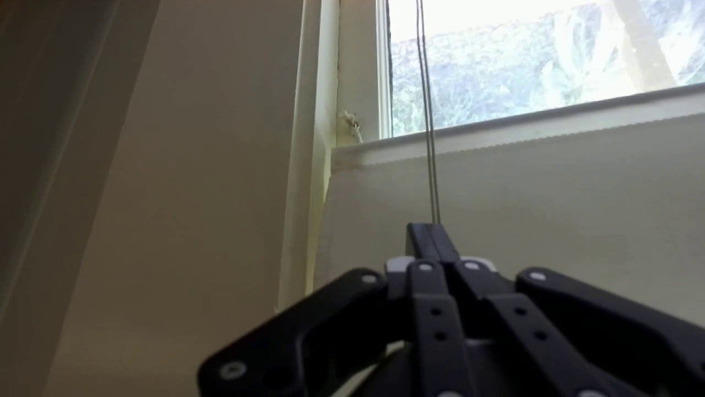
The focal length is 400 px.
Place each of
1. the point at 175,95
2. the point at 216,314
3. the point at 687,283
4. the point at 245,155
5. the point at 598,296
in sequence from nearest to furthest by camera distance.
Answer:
the point at 598,296
the point at 687,283
the point at 216,314
the point at 245,155
the point at 175,95

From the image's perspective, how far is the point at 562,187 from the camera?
226 mm

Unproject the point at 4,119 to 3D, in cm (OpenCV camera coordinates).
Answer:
(-34.7, -8.0, 40.0)

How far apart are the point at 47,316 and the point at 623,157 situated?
0.37 metres

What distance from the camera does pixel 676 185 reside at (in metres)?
0.21

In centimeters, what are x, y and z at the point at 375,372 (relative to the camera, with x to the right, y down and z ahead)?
(0.4, 3.7, 8.8)

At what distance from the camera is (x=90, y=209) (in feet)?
1.00

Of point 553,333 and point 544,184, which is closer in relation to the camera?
point 553,333

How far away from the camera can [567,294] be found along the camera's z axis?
11.1 centimetres

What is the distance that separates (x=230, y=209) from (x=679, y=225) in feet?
0.81

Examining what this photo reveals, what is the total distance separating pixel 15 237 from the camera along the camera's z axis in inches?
12.68

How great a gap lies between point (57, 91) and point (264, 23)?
9.08 inches

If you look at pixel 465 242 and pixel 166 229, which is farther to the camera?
pixel 166 229

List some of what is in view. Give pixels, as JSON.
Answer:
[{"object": "rope", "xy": [433, 170]}]

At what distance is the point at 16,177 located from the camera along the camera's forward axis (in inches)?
13.99

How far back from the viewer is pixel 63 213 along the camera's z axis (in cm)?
31.5

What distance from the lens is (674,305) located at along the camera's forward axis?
0.18 metres

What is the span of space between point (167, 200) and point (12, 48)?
0.36m
